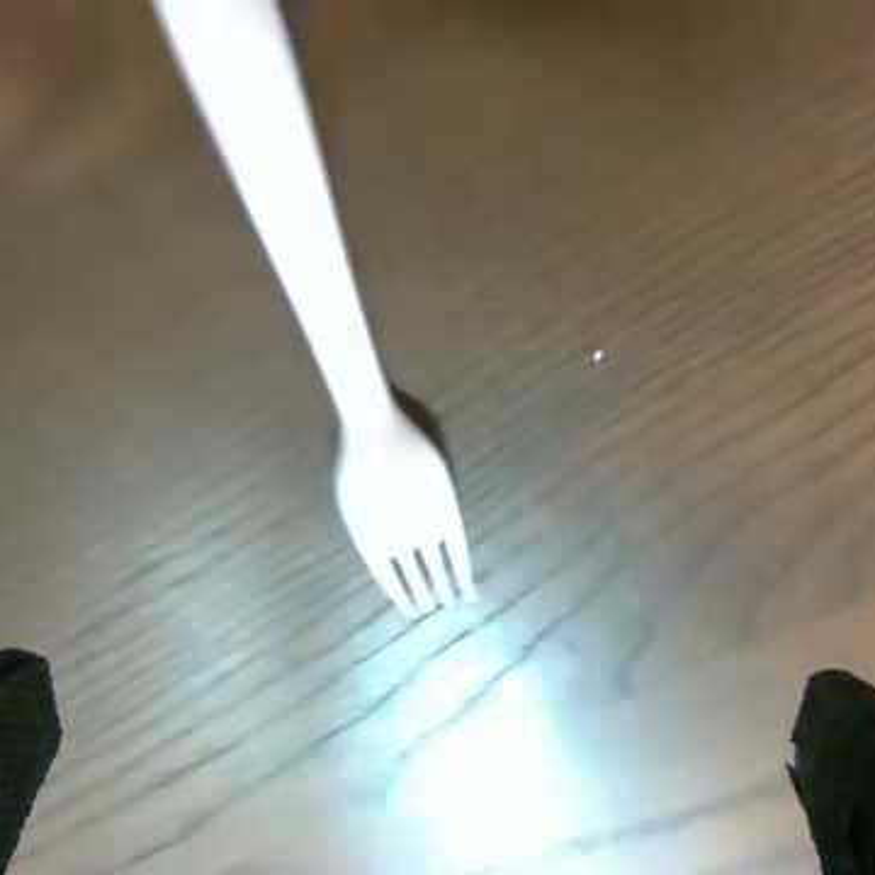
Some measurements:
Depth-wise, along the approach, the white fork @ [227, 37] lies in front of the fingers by 10.8 centimetres.
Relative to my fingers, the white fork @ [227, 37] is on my left.
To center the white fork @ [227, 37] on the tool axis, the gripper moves 4.0 centimetres to the left and 7.8 centimetres up.
